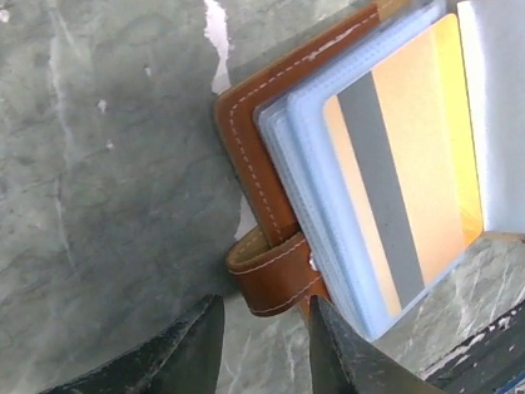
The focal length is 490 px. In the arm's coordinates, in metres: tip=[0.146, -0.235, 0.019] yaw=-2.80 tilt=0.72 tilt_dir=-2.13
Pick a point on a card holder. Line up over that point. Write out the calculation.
Card holder: at (268, 262)
Where the gripper would land: (284, 306)
Offset right in the image ≈ -0.005 m
Offset up in the image ≈ 0.017 m
Image right, in the arm's axes = (cos(yaw), sin(yaw)) = (cos(-2.80), sin(-2.80)) = (-0.942, -0.335)
Image up, in the arm's axes = (-sin(yaw), cos(yaw)) = (0.335, -0.942)
Move = offset right × image right + offset up × image up = -0.005 × (-0.942, -0.335) + 0.017 × (0.335, -0.942) = (0.010, -0.014) m
Goal = tip + move = (0.146, -0.235) + (0.010, -0.014) = (0.156, -0.249) m
Length of the move = √(0.010² + (-0.014)²) = 0.017 m
Lined up to begin with (within 0.02 m)? 0.017 < 0.02, so yes
